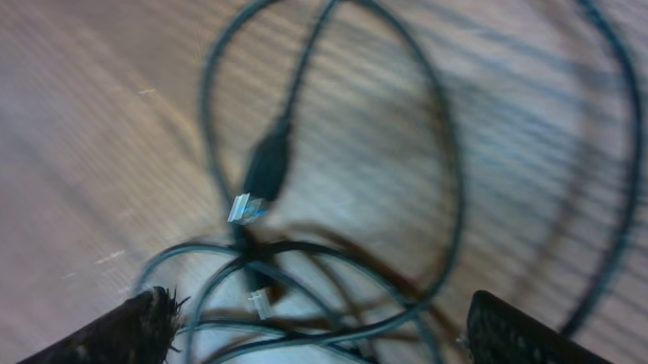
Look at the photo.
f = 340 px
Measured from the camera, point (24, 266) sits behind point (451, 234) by 0.061 meters.
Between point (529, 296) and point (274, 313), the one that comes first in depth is point (529, 296).
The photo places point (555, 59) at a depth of 0.126 meters.
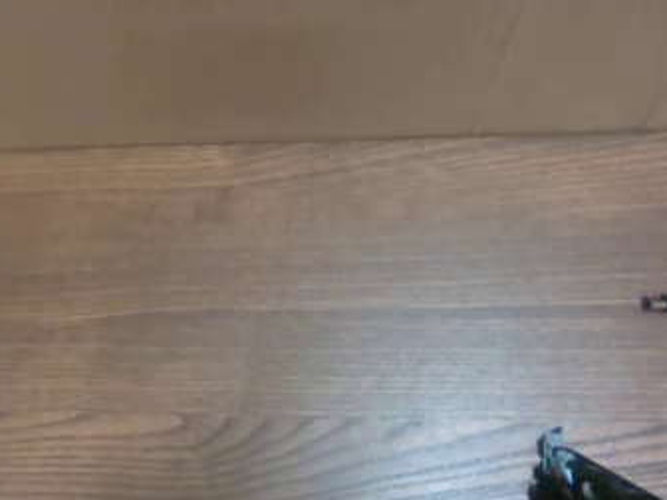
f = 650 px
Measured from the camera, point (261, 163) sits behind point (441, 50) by 0.091 meters.
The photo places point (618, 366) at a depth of 0.540 meters.
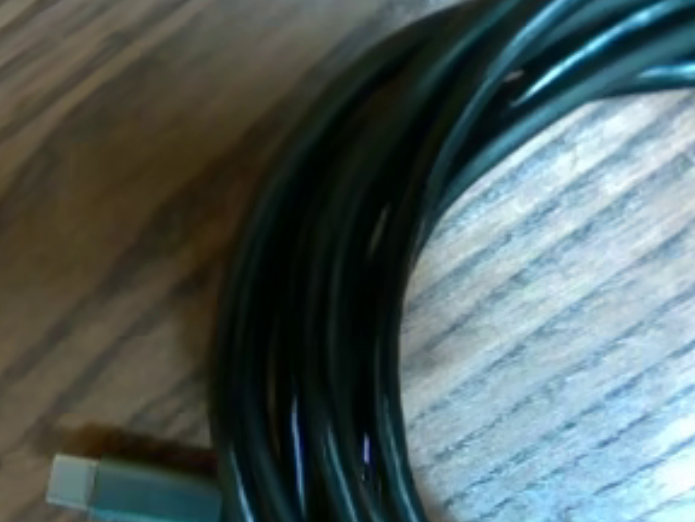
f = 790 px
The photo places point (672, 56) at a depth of 0.106 meters.
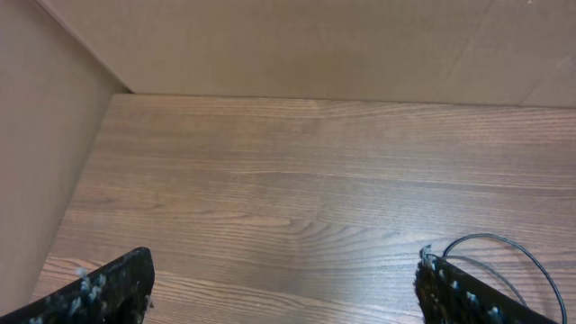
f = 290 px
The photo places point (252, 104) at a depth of 0.637 meters.
